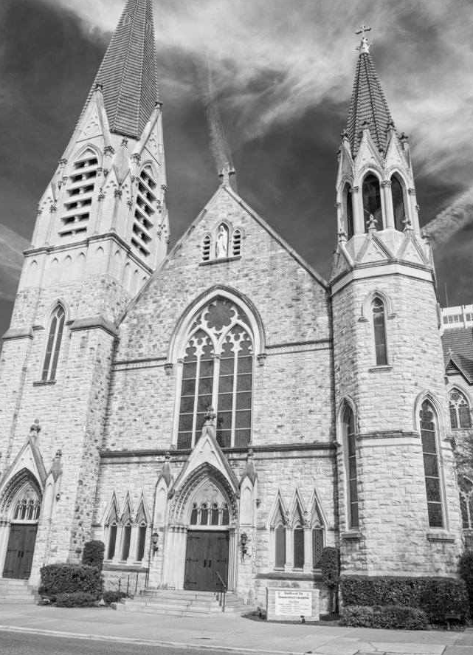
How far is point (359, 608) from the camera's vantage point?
15.3 metres

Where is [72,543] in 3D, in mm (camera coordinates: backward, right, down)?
(-20595, -5667, 7445)

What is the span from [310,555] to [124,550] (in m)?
6.82

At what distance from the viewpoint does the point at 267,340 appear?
71.9 ft

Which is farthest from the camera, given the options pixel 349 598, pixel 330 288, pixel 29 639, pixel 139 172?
pixel 139 172

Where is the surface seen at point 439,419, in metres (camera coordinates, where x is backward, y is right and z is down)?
(-18.17, 6.18, 2.78)

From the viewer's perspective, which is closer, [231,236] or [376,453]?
[376,453]

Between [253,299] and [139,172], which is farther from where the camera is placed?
[139,172]

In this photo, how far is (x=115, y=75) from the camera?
3272cm

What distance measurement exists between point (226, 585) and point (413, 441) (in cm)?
753

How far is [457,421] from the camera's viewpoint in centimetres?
3132

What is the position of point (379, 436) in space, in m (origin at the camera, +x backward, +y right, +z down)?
(-17.63, 4.23, 3.22)

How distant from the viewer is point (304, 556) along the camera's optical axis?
60.9 ft

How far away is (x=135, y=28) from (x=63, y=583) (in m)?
30.8

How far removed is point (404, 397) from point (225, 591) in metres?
8.20

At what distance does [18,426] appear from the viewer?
23437 millimetres

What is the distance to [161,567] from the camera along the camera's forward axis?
19741 mm

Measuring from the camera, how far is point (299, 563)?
1868cm

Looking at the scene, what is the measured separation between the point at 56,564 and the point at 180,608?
5.03 m

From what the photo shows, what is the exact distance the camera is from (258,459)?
20095mm

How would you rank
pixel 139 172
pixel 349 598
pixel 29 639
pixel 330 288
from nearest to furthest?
pixel 29 639 → pixel 349 598 → pixel 330 288 → pixel 139 172

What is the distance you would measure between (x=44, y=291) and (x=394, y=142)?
15897 millimetres

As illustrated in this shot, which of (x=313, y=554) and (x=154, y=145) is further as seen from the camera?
(x=154, y=145)
